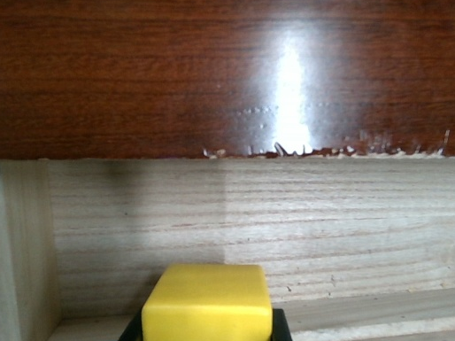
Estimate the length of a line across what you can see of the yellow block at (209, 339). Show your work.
Real size ≈ 4.9 cm
Edge pixels: (143, 339), (269, 339)
Size in pixels = 269 - 143 = 126 px
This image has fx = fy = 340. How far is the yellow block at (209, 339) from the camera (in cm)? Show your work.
Depth = focal length · real size / size in pixels = 340 · 4.9 / 126 = 13.2 cm
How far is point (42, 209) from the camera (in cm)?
19.0
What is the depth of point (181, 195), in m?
0.213
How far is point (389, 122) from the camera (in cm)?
13.3
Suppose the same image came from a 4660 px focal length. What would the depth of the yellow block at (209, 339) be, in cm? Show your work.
Depth = focal length · real size / size in pixels = 4660 · 4.9 / 126 = 181.2 cm
